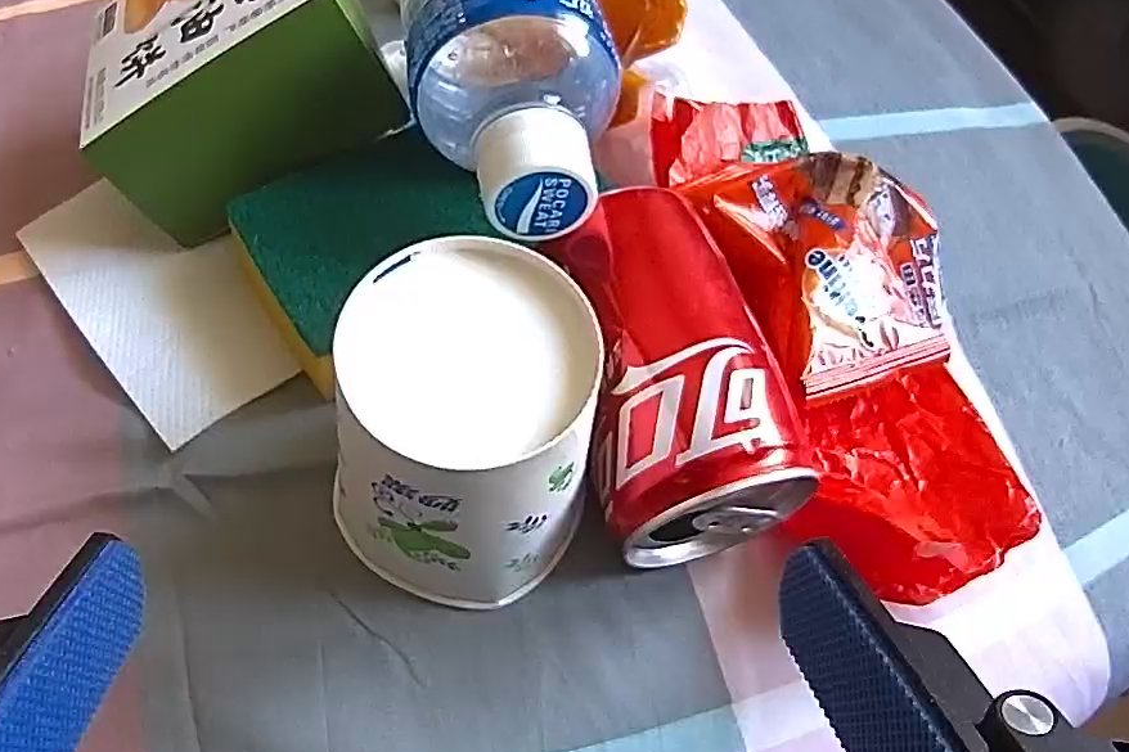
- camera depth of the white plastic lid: 194 mm
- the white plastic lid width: 29 mm
